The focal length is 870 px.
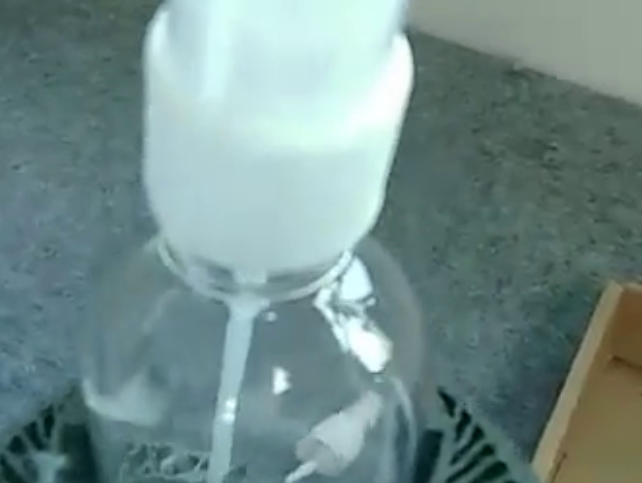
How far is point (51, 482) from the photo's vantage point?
104 mm

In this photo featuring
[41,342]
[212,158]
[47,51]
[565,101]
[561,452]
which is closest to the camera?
[212,158]

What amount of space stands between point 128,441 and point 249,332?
0.94 inches

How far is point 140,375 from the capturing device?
101 mm

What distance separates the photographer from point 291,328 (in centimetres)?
9.6

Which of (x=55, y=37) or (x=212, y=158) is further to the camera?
(x=55, y=37)

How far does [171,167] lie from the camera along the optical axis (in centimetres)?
8.2

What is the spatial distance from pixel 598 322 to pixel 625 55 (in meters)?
0.19

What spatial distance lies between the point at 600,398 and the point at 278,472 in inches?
10.28

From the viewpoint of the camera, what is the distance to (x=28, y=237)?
0.41m

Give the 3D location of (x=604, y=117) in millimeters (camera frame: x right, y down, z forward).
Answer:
(141, -62, 453)

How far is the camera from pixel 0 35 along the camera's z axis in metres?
0.53

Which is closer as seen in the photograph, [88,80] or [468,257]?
[468,257]

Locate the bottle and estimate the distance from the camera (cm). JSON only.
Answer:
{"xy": [245, 410], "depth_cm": 9.9}

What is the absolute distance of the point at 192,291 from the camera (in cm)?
9.4

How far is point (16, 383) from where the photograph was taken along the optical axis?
0.35m

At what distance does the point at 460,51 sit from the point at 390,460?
417 mm

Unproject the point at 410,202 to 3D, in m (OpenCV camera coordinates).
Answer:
(0.042, -0.018, 0.415)
